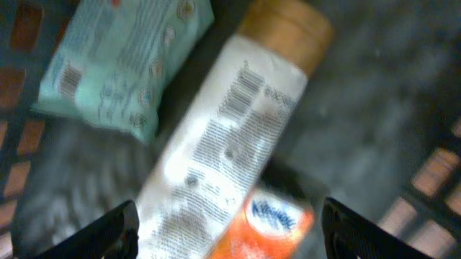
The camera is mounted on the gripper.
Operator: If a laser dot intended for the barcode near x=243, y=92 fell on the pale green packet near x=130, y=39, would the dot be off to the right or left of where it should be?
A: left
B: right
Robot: A
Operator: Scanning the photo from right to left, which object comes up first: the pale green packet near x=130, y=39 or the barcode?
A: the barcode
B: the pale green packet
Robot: A
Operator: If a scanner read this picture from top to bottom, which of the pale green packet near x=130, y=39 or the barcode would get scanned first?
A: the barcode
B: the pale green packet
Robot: B
